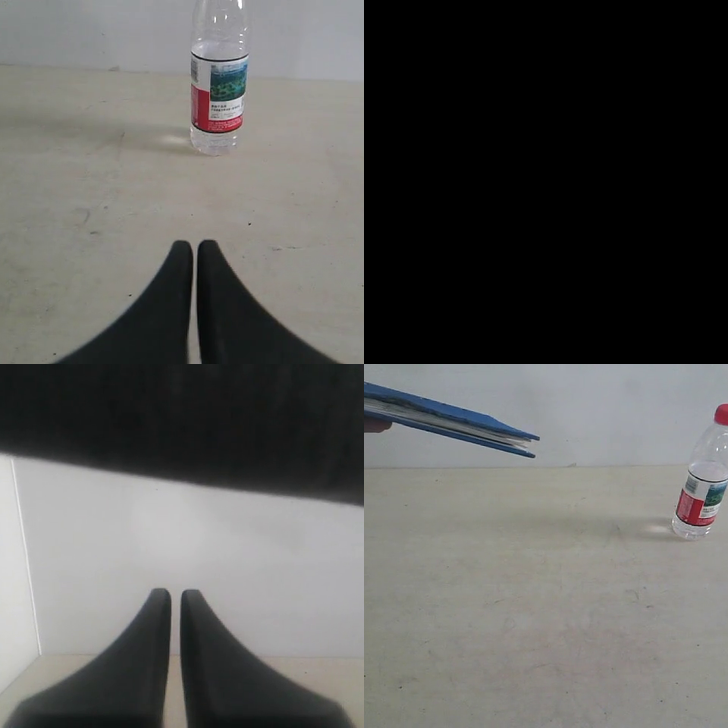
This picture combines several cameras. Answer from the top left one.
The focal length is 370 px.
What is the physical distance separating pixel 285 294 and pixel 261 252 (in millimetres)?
45

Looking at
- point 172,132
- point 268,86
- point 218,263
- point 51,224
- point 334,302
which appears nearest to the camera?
point 218,263

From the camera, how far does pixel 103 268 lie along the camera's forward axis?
0.334 meters

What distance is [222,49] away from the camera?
0.390 m

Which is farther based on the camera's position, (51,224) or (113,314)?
(51,224)

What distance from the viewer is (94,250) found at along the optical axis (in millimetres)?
351

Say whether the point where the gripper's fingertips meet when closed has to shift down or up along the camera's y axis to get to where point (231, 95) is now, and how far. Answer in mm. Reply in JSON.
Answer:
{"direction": "up", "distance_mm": 126}

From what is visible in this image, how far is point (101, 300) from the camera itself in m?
0.309

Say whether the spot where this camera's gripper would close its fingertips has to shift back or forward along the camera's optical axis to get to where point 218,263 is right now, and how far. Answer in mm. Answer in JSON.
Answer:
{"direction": "back", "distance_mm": 21}

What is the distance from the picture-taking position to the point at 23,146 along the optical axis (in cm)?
49.7

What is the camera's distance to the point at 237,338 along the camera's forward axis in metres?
0.067

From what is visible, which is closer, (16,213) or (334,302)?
(334,302)

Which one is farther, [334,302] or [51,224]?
[51,224]

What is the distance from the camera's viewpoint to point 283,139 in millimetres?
495

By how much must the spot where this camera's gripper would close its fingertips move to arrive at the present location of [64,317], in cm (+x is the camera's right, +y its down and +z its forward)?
(-9.6, 7.7, 17.8)

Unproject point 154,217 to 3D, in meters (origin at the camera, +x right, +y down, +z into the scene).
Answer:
(-0.028, 0.036, 0.383)

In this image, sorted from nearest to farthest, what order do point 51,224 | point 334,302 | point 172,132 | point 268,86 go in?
point 334,302 < point 51,224 < point 172,132 < point 268,86

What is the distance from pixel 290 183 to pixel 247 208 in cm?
6.8

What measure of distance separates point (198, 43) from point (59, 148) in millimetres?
223

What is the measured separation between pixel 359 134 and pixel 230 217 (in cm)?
25.0

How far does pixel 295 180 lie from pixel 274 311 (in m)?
0.173

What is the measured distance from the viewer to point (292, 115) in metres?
0.547

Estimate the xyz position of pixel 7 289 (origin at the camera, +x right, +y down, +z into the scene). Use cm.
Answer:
(-14.4, 8.8, 32.2)

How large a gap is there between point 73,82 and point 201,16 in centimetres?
34.2

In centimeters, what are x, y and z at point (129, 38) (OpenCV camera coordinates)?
(-9.1, -24.7, 64.4)

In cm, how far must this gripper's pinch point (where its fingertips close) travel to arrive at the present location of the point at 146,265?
22.1

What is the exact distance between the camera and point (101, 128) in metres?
0.528
